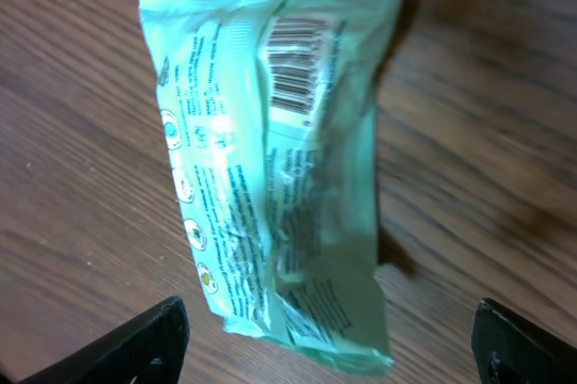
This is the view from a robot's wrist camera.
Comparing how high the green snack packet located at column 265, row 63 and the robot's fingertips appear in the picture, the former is higher.
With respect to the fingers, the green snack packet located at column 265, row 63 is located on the left.
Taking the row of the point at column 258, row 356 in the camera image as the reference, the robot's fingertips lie above it.
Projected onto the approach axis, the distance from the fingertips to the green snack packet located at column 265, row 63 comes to 15 mm.
